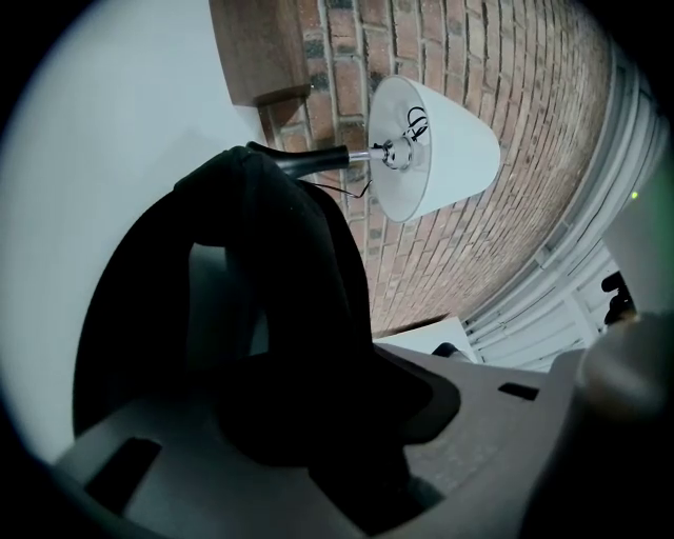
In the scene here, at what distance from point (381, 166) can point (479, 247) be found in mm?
717

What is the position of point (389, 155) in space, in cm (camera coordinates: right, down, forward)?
(7.6, -16.5, 20.2)

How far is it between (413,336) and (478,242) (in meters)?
1.036

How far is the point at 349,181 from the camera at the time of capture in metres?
0.344

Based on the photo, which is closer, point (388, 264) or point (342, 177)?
point (342, 177)

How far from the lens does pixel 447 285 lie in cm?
87.4

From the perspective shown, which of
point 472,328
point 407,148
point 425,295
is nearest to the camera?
point 407,148

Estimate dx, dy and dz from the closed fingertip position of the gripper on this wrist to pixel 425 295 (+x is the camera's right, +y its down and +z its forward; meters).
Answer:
(0.543, 0.129, 0.806)

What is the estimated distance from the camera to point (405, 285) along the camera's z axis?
2.537 ft

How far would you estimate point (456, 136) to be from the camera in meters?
0.117

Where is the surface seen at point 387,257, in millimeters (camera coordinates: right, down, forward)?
(183, -33, 577)

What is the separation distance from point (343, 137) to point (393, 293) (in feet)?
2.401

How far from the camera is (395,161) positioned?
205mm

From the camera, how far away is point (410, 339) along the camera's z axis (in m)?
1.295

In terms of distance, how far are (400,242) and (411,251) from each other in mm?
79

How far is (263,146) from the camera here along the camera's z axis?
18.2 centimetres

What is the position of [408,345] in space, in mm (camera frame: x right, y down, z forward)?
(626, 713, 1271)

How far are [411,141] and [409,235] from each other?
352 millimetres

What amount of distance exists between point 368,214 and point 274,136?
292 mm

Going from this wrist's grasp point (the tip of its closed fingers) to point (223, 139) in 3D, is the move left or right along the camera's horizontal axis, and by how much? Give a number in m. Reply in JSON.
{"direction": "left", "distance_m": 0.126}

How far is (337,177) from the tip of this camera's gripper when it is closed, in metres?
0.338

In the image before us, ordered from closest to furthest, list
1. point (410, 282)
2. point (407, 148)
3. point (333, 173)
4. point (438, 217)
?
point (407, 148) < point (333, 173) < point (438, 217) < point (410, 282)

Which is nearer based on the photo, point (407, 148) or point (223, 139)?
point (223, 139)

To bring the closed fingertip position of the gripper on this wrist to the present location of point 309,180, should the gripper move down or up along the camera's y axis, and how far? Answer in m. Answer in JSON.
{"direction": "up", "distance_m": 0.246}

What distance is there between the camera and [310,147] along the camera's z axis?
27.4 centimetres

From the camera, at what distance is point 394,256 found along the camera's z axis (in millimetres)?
578
